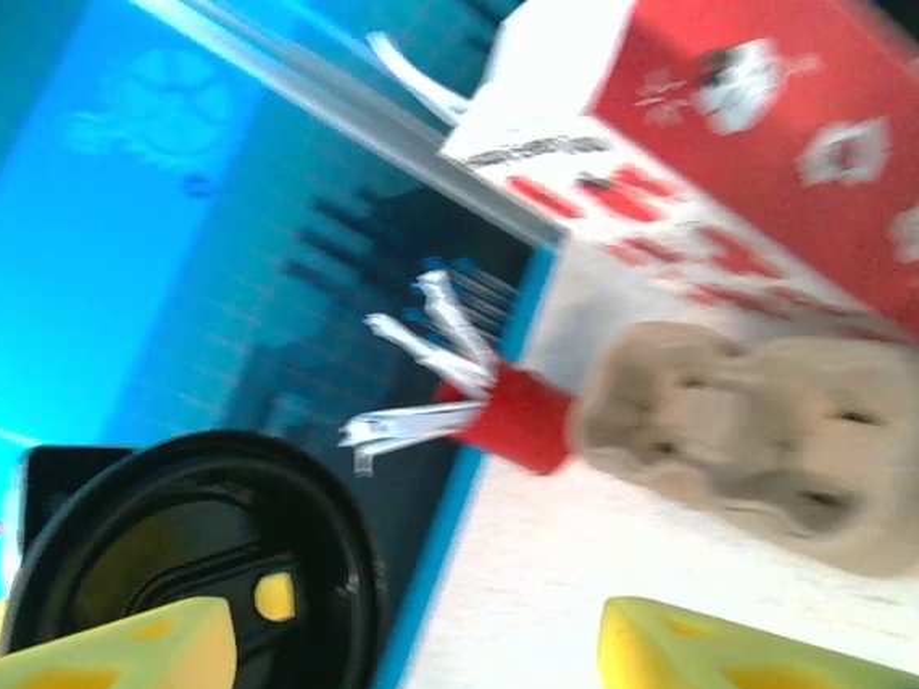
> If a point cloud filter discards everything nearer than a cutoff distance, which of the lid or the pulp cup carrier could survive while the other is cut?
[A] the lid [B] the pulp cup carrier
[B]
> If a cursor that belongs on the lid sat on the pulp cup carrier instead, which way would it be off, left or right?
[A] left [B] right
[B]
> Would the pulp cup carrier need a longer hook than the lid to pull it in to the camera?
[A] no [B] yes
[B]
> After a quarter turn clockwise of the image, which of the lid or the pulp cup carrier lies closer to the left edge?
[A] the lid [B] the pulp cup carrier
[A]
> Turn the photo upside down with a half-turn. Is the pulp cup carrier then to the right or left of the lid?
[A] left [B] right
[A]
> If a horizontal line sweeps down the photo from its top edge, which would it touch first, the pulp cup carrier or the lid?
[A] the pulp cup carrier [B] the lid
[A]
